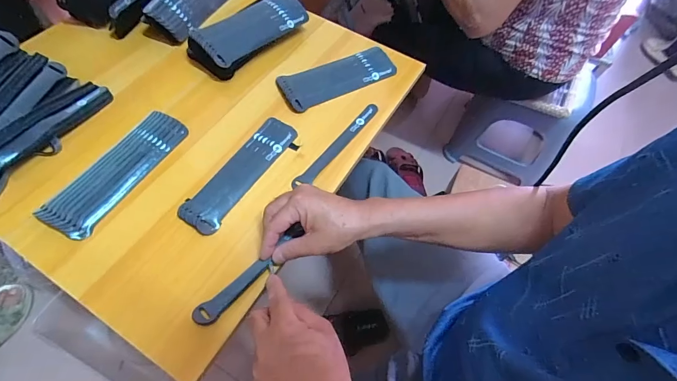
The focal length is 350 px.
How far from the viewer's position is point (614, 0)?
62.9 cm

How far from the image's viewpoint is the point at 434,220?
0.400m

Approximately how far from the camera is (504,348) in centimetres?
30.5

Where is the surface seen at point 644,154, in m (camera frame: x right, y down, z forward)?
(0.253, -0.030, 0.285)

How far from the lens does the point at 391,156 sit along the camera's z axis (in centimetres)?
109.4

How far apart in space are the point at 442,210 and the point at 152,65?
538 millimetres

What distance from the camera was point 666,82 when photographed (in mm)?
1371

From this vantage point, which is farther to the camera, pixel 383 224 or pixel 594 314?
pixel 383 224

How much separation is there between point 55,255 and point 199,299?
185mm

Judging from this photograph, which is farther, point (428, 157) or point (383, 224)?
point (428, 157)

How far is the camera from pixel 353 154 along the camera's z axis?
51.3 centimetres

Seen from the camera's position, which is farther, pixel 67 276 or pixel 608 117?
pixel 608 117

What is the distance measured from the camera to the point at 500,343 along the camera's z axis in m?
0.313

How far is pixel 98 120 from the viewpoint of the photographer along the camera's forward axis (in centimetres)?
52.1

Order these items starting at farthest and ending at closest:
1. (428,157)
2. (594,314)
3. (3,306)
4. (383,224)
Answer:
(428,157)
(3,306)
(383,224)
(594,314)

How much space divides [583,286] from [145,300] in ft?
1.417

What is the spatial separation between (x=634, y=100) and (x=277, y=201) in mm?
1693

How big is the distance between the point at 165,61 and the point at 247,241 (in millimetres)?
375

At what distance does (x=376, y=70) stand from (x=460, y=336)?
1.410ft

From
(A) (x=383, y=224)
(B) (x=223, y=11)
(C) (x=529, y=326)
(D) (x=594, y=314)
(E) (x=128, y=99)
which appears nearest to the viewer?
(D) (x=594, y=314)

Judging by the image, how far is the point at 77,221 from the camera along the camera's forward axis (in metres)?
0.424

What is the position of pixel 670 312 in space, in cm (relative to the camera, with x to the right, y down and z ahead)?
(18.8, 6.9, 19.6)

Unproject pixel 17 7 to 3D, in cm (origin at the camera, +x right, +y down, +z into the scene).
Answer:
(-66.6, -37.9, 71.7)
